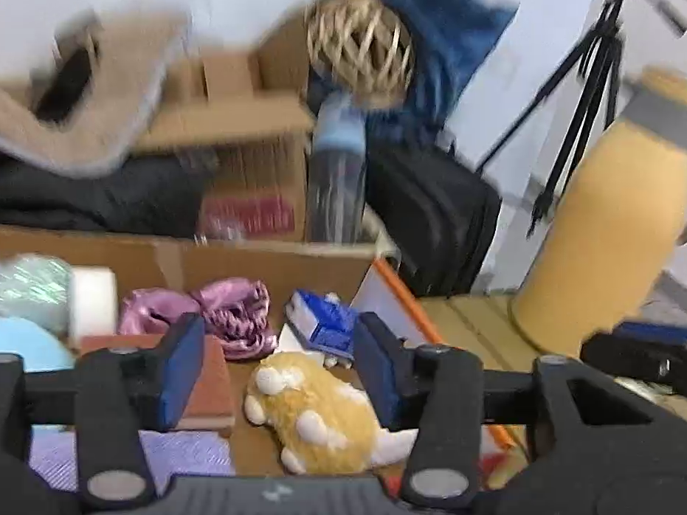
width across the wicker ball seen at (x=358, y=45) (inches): 8.4
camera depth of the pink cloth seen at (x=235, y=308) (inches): 16.3
